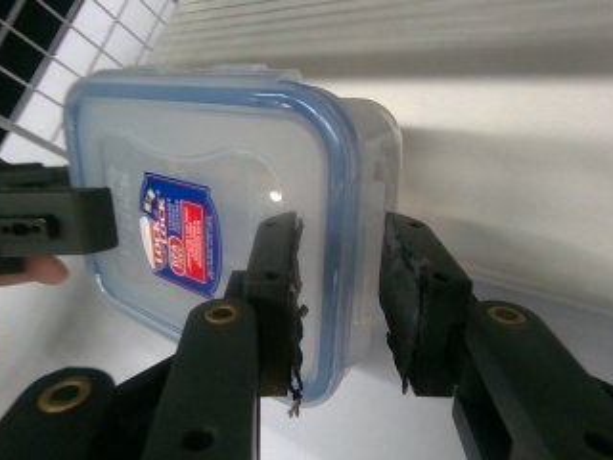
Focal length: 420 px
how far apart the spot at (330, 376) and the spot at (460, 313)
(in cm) 4.6 cm
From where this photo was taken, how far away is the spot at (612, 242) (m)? That's 0.128 m.
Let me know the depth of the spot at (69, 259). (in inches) Estimated at 11.7 in.
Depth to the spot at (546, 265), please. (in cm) 13.5 cm, roughly.
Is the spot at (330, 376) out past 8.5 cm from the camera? Yes
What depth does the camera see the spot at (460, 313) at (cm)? About 7.4 cm.
